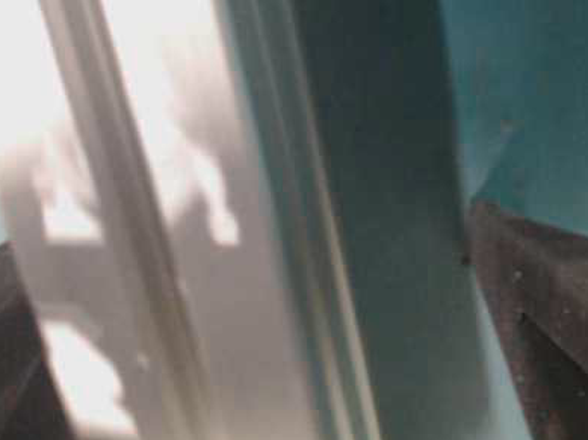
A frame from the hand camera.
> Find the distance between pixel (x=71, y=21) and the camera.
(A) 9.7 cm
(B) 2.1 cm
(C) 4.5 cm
A
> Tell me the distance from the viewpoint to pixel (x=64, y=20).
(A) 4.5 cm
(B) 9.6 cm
B
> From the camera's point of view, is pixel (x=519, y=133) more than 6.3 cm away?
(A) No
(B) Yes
B
